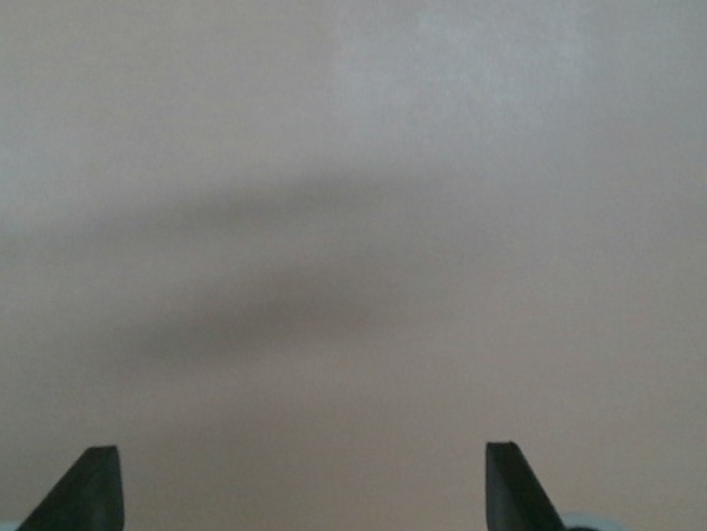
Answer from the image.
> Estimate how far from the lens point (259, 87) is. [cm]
47.8
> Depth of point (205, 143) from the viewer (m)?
0.489
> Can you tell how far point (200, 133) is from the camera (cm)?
48.7
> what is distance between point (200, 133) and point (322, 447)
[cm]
28.2
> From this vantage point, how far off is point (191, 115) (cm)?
48.4
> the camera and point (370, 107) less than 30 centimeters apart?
no
